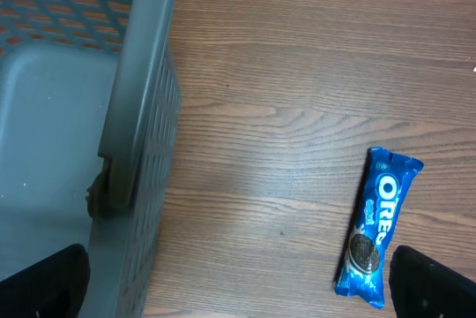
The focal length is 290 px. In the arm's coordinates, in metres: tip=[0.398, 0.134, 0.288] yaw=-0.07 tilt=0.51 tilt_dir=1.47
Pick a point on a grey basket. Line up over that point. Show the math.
Grey basket: pixel (64, 83)
Going straight down, the gripper lands at: (231, 195)
Gap right in the picture ≈ -0.229 m
Gap up in the picture ≈ 0.150 m
Picture right, in the arm's axes = (cos(yaw), sin(yaw)) = (cos(-0.07), sin(-0.07)) = (0.998, -0.070)
Picture up, in the arm's axes = (-sin(yaw), cos(yaw)) = (0.070, 0.998)
Move = gap right · picture right + gap up · picture up = -0.229 · (0.998, -0.070) + 0.150 · (0.070, 0.998) = (-0.218, 0.166) m
Goal = tip + move = (0.398, 0.134) + (-0.218, 0.166) = (0.180, 0.300) m
Length of the move = √((-0.218)² + 0.166²) = 0.274 m
Lined up to begin with (within 0.02 m)? 0.274 ≥ 0.02, so no
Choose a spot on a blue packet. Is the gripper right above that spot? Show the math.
Blue packet: pixel (394, 170)
Going straight down, the gripper lands at: (231, 195)
Gap right in the picture ≈ 0.208 m
Gap up in the picture ≈ 0.036 m
Picture right, in the arm's axes = (cos(yaw), sin(yaw)) = (cos(-0.07), sin(-0.07)) = (0.998, -0.070)
Picture up, in the arm's axes = (-sin(yaw), cos(yaw)) = (0.070, 0.998)
Move = gap right · picture right + gap up · picture up = 0.208 · (0.998, -0.070) + 0.036 · (0.070, 0.998) = (0.210, 0.021) m
Goal = tip + move = (0.398, 0.134) + (0.210, 0.021) = (0.608, 0.155) m
Length of the move = √(0.210² + 0.021²) = 0.211 m
Lined up (within 0.02 m)? 0.211 ≥ 0.02, so no
